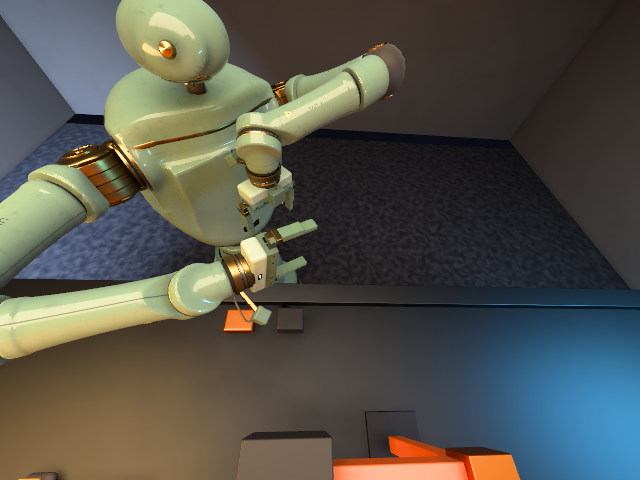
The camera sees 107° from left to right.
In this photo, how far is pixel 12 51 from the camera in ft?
6.856

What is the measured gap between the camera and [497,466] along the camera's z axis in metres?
0.262

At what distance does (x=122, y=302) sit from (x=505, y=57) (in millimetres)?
3412

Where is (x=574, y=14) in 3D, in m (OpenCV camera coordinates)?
(2.208, -1.956, 2.045)

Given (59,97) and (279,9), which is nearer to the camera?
(279,9)

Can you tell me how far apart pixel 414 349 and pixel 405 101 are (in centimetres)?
277.1

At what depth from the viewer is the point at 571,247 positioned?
6.739 feet

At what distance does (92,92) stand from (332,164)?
8.721 ft

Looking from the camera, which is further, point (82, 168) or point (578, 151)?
point (578, 151)

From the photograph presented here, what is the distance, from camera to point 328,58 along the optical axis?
2.281 m

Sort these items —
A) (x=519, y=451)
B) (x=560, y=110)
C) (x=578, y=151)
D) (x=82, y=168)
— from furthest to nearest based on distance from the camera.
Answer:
(x=560, y=110) > (x=578, y=151) > (x=519, y=451) > (x=82, y=168)

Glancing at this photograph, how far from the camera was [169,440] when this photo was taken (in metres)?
0.518

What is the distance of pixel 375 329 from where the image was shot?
0.687 metres

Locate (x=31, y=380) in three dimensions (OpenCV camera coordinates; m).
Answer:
(-0.687, 0.335, 0.562)

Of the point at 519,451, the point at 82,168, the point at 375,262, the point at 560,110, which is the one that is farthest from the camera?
the point at 560,110

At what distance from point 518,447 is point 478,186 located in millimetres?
2454

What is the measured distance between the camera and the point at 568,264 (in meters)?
1.946

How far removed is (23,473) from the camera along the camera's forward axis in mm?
475

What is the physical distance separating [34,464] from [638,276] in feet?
10.875

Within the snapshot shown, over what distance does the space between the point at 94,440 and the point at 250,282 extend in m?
0.533

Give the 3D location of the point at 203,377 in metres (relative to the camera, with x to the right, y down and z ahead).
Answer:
(-0.291, 0.344, 0.590)

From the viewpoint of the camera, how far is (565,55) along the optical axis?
2.286 m

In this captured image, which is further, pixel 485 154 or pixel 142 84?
pixel 485 154
